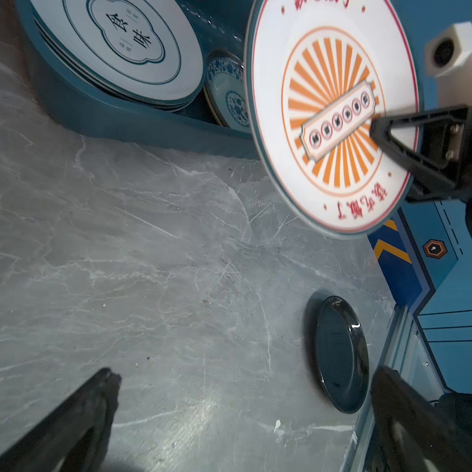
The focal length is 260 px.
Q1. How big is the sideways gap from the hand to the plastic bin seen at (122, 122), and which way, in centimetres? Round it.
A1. I'd say 10 cm left.

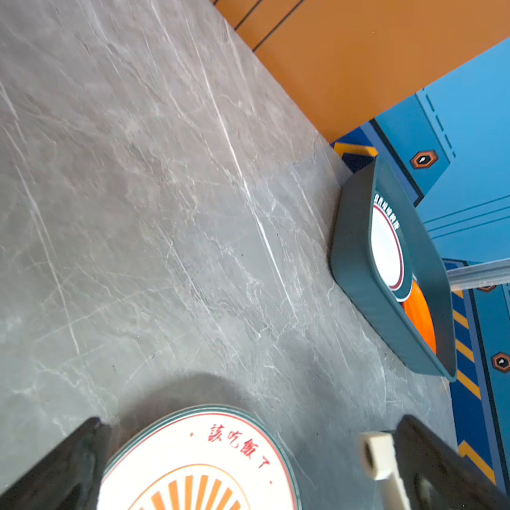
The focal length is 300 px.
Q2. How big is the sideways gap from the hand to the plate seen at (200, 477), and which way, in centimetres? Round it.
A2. I'd say 4 cm left.

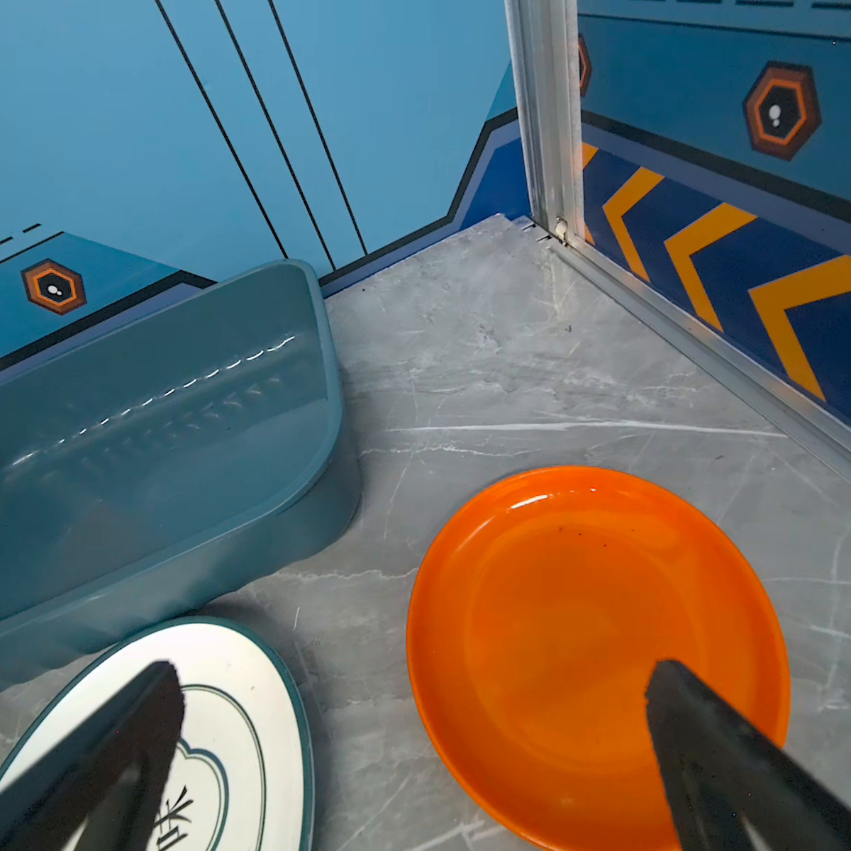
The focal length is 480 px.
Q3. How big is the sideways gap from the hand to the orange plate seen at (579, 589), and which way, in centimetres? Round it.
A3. I'd say 8 cm right.

